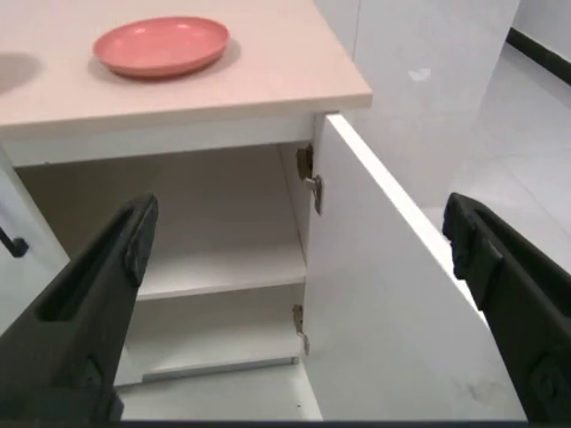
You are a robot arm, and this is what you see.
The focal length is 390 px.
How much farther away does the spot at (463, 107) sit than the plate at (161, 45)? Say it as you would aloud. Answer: sixty-six centimetres
